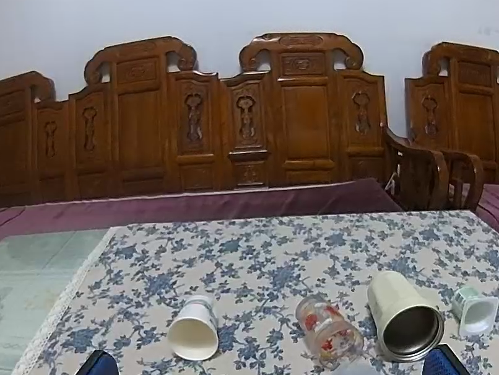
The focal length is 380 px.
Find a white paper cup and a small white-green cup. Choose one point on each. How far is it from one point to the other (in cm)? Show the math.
White paper cup: pixel (193, 336), depth ≈ 50.1 cm
Small white-green cup: pixel (476, 312), depth ≈ 51.7 cm
Offset in the image plane ≈ 42.0 cm
Depth offset = 51.7 - 50.1 = 1.6 cm
Total distance = sqrt(offset in the image plane^2 + depth offset^2) = sqrt(42.0^2 + 1.6^2) = 42.0 cm
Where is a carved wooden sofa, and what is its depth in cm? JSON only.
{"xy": [210, 170], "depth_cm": 156.4}
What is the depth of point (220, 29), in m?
1.439
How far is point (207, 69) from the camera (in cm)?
150.9
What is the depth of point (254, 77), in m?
1.495
